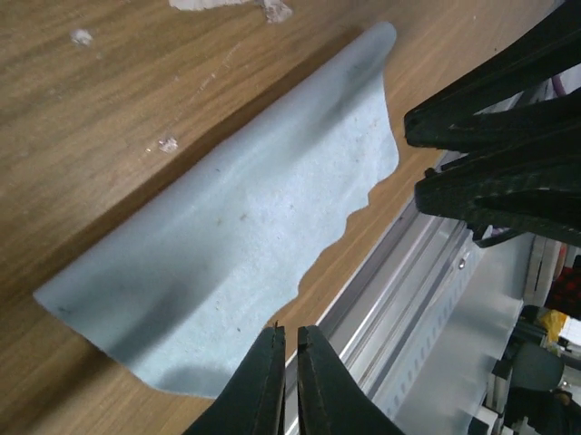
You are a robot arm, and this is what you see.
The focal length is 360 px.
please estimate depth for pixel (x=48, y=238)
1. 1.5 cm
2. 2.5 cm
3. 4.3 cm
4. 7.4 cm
4. 7.4 cm
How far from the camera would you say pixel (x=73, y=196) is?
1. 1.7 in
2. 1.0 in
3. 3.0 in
3. 3.0 in
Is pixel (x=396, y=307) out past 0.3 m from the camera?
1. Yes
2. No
2. No
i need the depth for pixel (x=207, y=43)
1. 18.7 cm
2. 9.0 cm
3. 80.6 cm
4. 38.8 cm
2. 9.0 cm
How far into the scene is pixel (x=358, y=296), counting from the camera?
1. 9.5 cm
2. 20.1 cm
2. 20.1 cm
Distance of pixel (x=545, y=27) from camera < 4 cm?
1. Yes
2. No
2. No
